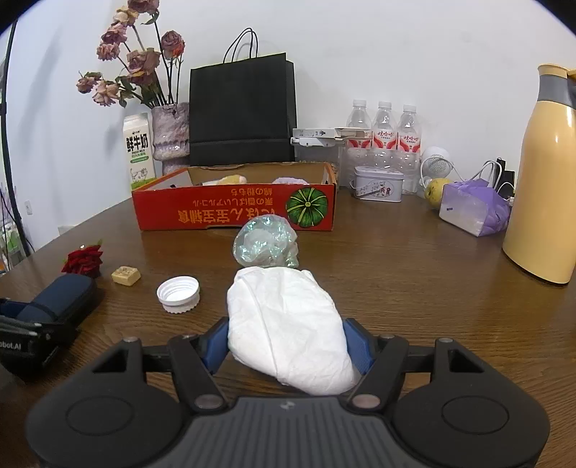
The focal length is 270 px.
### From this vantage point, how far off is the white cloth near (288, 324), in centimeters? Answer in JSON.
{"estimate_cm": 13.7}

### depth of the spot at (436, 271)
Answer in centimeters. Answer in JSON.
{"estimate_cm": 28.3}

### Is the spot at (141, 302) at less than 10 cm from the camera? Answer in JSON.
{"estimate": false}

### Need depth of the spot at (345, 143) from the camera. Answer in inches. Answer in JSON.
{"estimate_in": 22.2}

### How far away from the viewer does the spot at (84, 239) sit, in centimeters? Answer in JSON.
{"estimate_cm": 40.4}

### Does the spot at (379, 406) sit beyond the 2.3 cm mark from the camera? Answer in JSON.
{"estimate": true}

